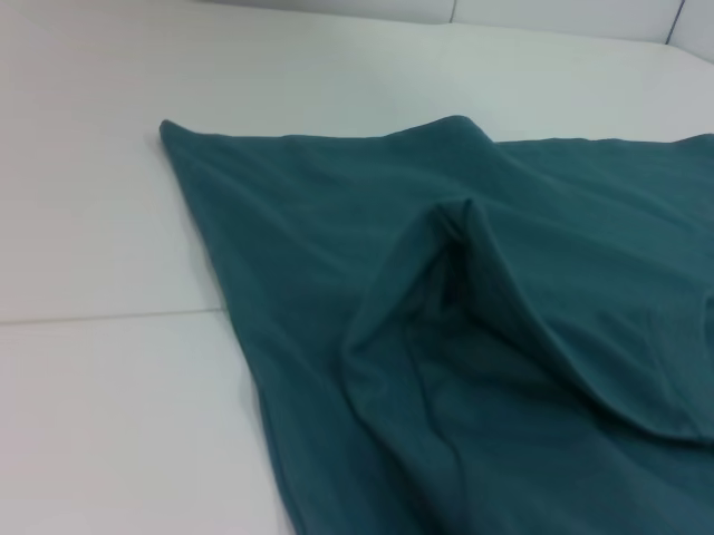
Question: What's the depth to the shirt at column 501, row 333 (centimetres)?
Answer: Roughly 32.6 cm.

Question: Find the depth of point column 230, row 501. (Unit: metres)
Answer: Roughly 0.237 m.

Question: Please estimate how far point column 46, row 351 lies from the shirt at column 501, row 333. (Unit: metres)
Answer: Roughly 0.202 m.

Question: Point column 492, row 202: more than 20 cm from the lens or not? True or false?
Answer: True.

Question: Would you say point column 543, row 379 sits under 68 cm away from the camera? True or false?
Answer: True.

